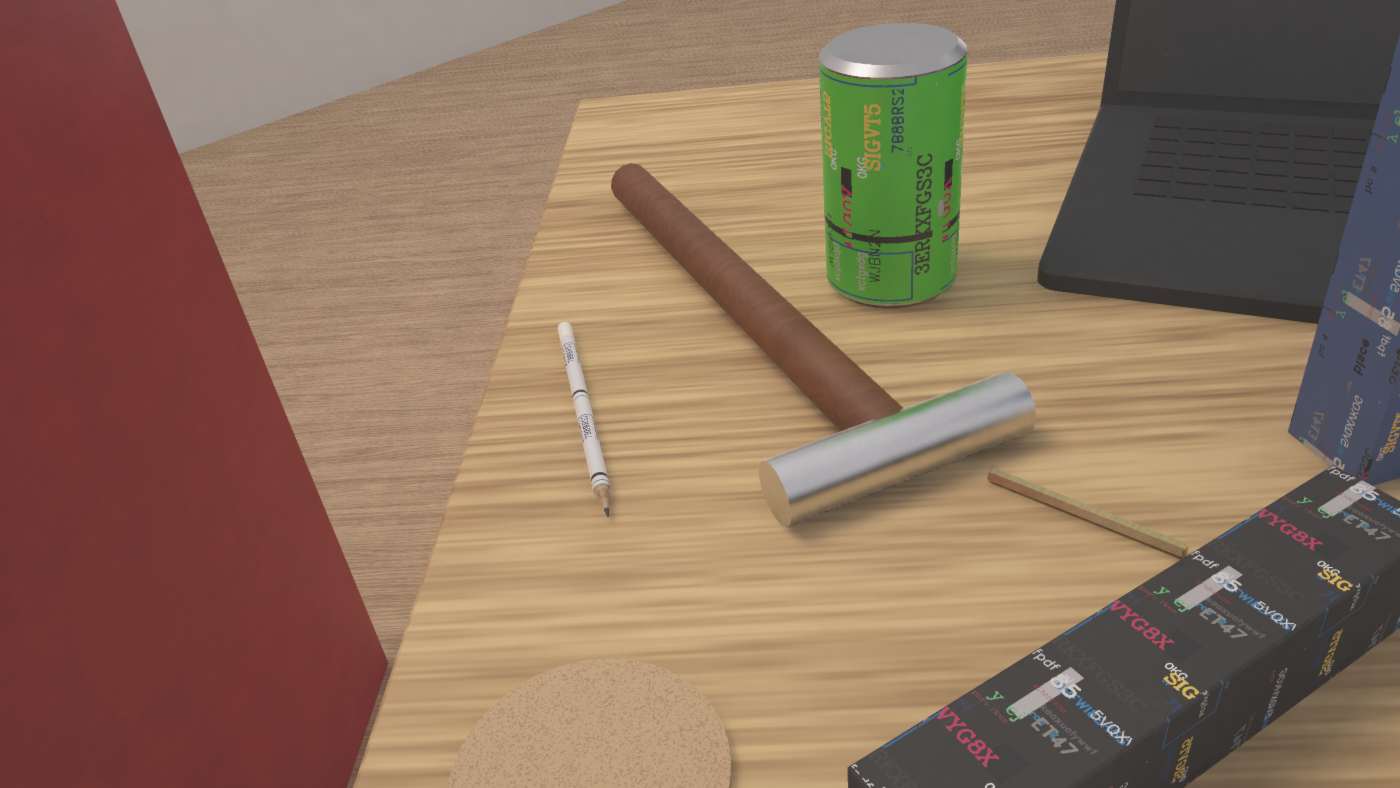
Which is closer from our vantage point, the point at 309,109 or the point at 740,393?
the point at 740,393

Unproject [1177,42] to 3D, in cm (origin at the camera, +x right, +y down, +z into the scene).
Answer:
(29.1, -21.4, 64.3)

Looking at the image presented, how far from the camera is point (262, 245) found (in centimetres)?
218.4

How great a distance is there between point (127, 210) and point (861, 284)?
58.0cm

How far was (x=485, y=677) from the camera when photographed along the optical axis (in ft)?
1.175

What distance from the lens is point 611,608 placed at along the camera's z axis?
378 mm

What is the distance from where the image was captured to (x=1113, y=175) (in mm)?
589

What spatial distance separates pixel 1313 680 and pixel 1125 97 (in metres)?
0.452

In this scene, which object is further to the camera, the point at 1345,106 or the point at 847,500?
the point at 1345,106

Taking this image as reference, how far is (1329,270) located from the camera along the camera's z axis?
48.8 centimetres

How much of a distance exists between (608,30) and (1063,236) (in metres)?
2.854

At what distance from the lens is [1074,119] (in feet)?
2.253

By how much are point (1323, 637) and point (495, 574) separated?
10.75 inches

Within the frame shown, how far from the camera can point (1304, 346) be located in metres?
0.463

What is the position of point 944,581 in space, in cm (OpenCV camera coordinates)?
(8.6, 6.6, 37.2)

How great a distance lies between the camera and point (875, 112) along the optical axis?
18.17 inches
